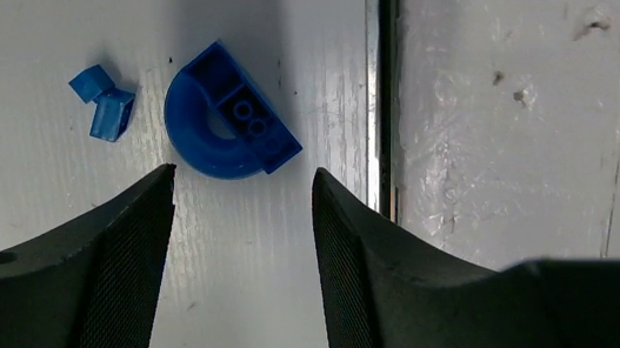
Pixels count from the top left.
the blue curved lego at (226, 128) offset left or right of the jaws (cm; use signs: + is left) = +0.6
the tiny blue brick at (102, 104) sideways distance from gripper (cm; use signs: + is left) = +5.0
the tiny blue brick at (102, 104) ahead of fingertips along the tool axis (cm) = 2.6
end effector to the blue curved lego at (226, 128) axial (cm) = 2.2
